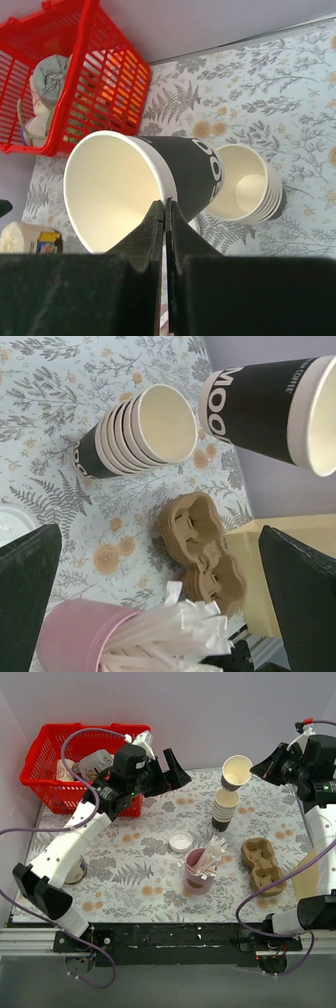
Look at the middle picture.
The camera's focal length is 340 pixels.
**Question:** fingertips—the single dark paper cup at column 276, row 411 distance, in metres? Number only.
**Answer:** 0.141

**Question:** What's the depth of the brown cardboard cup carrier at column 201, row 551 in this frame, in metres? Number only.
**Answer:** 0.552

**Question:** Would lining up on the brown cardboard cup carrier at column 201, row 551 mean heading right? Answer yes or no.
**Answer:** Yes.

